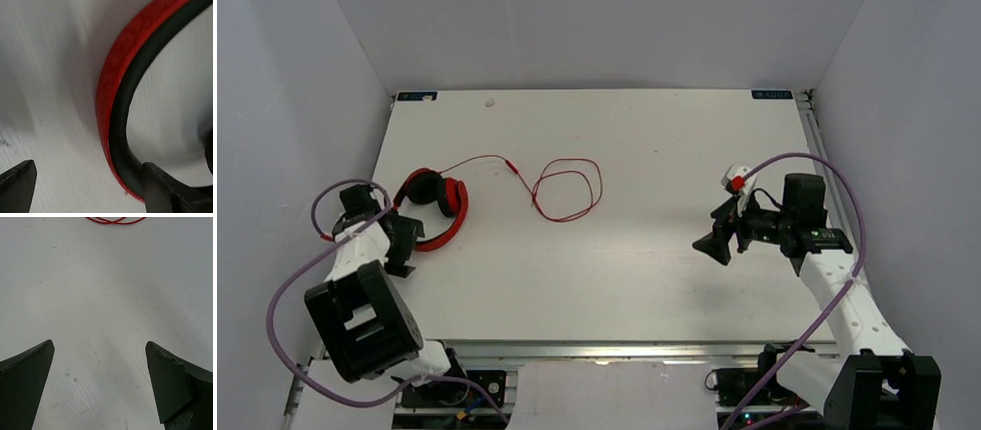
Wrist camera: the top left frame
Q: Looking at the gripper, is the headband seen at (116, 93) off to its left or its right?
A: right
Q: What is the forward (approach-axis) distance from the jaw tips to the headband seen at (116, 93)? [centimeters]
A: 2.3 cm
